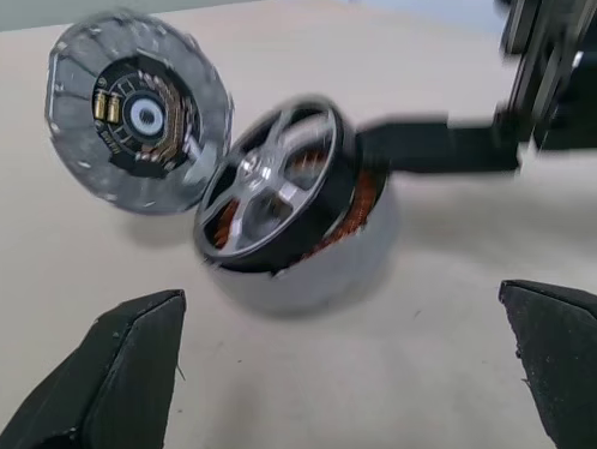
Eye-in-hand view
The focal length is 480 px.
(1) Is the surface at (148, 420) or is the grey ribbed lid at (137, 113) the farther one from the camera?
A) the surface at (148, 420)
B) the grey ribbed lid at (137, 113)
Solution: B
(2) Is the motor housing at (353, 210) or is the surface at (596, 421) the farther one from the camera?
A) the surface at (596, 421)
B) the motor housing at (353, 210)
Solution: B
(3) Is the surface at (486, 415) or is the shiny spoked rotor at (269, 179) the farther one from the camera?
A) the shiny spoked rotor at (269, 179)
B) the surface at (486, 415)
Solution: A
